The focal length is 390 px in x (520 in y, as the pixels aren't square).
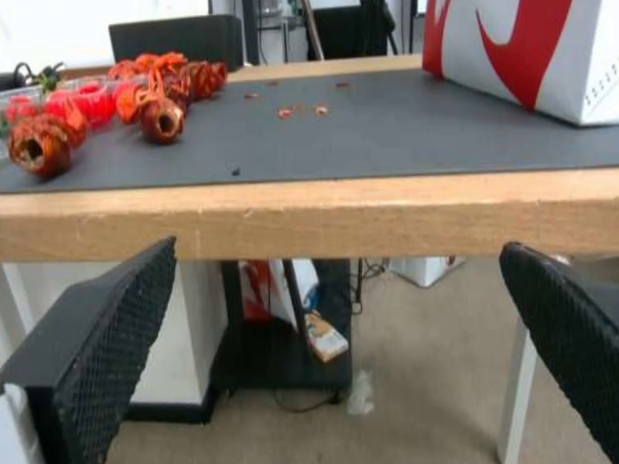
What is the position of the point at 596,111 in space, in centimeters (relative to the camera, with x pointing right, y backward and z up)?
(17.8, -24.2, 5.6)

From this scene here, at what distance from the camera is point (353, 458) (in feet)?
3.31

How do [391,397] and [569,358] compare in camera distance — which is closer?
[569,358]

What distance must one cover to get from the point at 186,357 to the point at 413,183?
1.04 metres

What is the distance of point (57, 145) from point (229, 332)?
112.4 cm

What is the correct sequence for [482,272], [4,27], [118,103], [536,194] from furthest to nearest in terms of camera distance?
[482,272], [4,27], [118,103], [536,194]

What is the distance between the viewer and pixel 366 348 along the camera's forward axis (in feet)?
4.37

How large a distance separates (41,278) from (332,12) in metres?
2.20

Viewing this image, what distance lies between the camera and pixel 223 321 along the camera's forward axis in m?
1.33

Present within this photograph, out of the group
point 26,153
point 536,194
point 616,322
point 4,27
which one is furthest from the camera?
point 4,27

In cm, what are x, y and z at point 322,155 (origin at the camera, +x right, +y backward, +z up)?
(0.9, -24.5, 3.5)

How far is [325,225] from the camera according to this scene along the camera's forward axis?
0.19 metres

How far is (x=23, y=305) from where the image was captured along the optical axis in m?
1.04

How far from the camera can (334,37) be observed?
2.68 meters

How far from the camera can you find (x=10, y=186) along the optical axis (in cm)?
24.4

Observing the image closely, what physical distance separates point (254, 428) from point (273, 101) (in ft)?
2.85

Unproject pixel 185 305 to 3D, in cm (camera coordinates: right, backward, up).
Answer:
(-33.8, -107.6, -15.3)

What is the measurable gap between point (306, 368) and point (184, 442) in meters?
0.38

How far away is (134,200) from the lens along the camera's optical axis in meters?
0.21

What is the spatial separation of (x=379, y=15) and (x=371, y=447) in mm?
1578

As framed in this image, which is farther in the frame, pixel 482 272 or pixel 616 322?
pixel 482 272

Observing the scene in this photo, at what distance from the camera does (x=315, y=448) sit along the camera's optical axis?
1041 mm

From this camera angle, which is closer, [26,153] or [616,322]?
[616,322]
